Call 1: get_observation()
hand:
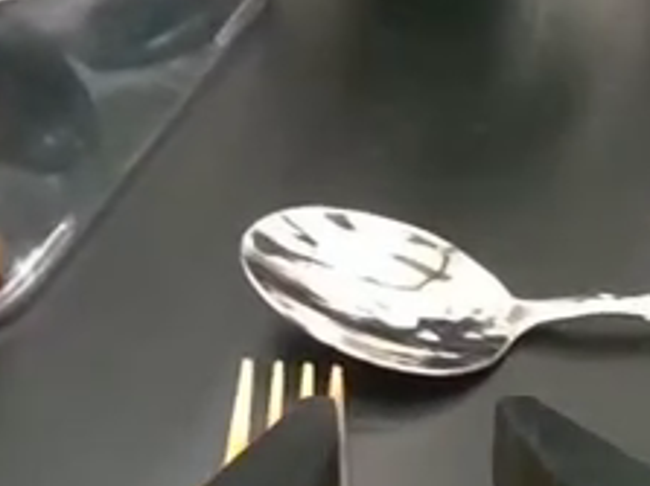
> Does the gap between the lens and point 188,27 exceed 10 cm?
Yes.
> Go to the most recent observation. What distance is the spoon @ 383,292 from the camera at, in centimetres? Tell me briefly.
16.4 cm or so.
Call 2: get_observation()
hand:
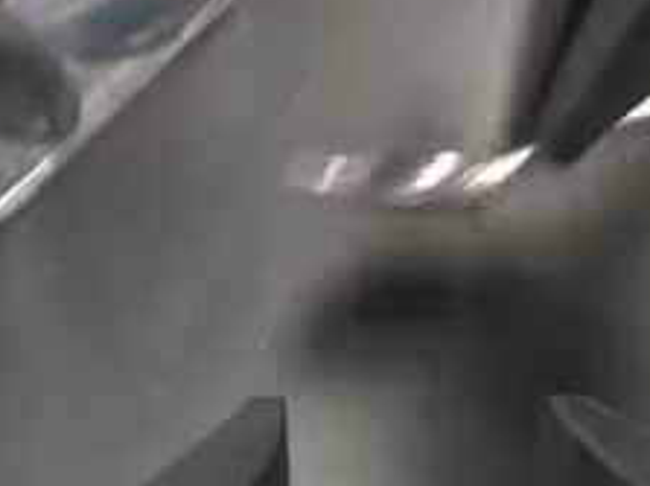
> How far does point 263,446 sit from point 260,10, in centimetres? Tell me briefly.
Looks like 21.9 cm.
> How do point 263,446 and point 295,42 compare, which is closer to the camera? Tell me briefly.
Point 263,446 is in front.
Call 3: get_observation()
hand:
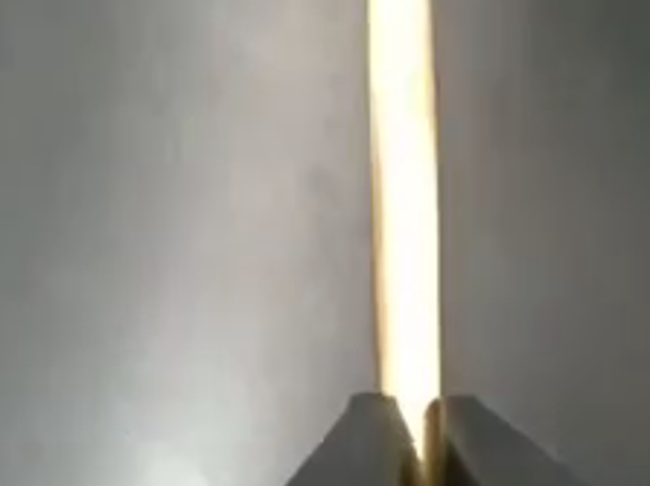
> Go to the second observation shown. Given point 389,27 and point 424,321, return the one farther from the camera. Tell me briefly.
Point 389,27 is the more distant one.
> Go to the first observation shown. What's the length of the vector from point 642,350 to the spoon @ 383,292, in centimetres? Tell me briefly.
It's about 5.3 cm.
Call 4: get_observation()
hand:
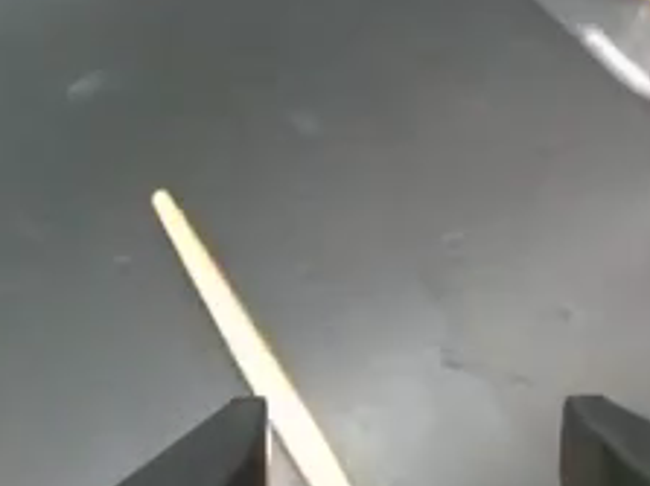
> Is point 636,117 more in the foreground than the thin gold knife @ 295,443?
No.
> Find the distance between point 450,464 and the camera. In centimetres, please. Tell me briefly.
Roughly 20.0 cm from the viewpoint.
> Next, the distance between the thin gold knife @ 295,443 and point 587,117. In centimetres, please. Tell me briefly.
The distance is about 11.1 cm.
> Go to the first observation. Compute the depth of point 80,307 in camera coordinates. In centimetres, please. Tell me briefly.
The camera is 18.1 cm from point 80,307.
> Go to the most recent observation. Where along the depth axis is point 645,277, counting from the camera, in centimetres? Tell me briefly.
It's roughly 21.9 cm from the lens.
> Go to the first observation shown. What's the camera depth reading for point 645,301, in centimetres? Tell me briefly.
Close to 18.0 cm.
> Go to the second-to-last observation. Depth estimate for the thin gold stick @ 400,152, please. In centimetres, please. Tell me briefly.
Estimated at 12.5 cm.
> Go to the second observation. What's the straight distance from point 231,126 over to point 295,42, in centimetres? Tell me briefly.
About 4.3 cm, straight-line.
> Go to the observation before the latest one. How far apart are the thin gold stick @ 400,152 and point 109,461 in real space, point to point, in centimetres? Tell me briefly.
Roughly 5.4 cm.
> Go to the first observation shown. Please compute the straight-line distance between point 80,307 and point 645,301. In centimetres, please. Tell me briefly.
Best guess: 10.8 cm.
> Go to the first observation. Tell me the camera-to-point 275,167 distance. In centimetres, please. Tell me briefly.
That's 20.4 cm.
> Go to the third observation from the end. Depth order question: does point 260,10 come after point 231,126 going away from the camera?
Yes.
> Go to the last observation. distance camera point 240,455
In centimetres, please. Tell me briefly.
Roughly 8.7 cm from the viewpoint.
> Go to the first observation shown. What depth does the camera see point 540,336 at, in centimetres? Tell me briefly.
The camera is 17.8 cm from point 540,336.
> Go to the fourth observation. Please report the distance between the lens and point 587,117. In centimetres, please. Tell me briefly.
It's about 23.9 cm away.
